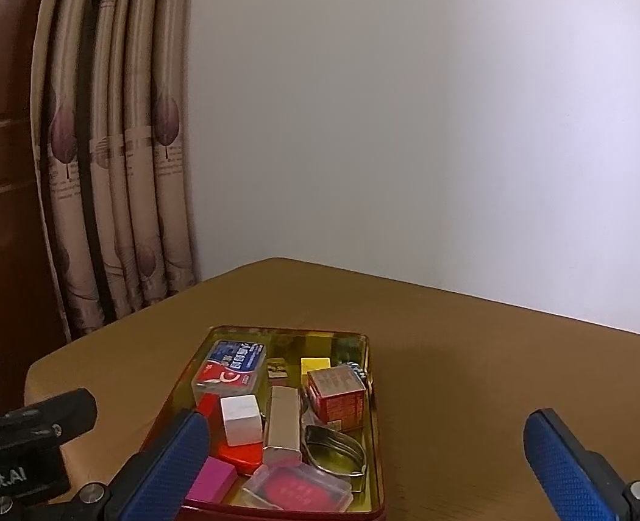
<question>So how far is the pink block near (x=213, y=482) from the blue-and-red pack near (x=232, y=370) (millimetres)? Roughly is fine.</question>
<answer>134</answer>
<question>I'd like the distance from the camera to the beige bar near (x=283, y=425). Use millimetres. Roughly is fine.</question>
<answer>291</answer>
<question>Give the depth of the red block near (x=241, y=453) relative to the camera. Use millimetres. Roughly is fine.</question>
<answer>281</answer>
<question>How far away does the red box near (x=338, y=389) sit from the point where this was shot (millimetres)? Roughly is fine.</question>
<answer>328</answer>
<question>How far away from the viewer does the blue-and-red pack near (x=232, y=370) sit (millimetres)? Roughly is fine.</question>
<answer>371</answer>
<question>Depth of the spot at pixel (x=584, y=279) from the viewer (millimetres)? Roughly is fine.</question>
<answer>502</answer>
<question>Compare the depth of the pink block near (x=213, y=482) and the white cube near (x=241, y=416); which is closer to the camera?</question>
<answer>pink block</answer>
